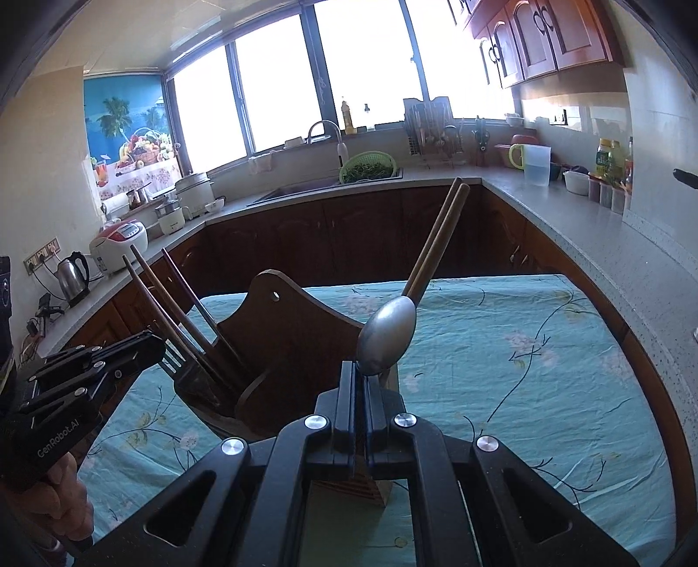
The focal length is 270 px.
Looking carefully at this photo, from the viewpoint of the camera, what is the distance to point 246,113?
4.928 feet

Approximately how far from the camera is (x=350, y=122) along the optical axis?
1369 mm

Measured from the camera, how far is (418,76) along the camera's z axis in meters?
1.242

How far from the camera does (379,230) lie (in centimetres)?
118.9

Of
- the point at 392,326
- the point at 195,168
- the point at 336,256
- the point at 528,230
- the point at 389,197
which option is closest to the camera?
the point at 392,326

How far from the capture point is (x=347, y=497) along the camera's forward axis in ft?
0.610

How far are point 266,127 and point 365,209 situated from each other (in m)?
1.162

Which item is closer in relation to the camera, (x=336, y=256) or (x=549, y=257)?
(x=549, y=257)

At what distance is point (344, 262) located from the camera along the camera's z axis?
130.8 cm

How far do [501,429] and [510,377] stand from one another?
6.8 centimetres

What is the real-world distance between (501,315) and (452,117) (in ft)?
4.445

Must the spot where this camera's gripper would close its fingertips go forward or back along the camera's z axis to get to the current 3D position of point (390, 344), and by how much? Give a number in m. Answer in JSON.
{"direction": "back", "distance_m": 0.029}

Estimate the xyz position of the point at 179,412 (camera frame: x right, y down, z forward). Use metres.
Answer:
(-0.242, 0.157, 0.288)

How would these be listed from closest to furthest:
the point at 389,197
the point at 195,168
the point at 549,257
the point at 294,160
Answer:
the point at 549,257 → the point at 389,197 → the point at 294,160 → the point at 195,168

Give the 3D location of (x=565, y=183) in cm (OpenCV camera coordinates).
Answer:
(89.2, -48.6, 79.5)

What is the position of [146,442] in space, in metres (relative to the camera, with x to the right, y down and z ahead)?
(-0.281, 0.195, 0.241)

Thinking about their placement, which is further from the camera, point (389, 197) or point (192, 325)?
point (389, 197)

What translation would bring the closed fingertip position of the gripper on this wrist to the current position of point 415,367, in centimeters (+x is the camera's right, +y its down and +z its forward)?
(7.0, 4.3, 17.1)

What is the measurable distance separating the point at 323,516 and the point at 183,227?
1.631 meters

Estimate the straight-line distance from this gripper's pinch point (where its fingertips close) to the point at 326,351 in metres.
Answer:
0.036

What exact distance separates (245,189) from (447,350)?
1830 millimetres

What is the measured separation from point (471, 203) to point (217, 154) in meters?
1.863

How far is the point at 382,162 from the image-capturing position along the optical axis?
1272 millimetres

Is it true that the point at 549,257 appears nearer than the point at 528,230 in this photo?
Yes

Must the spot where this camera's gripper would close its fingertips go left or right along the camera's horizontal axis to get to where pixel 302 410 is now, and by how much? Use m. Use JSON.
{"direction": "left", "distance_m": 0.036}

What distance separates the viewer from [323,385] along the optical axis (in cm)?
17.1

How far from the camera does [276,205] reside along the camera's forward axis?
1.176 m
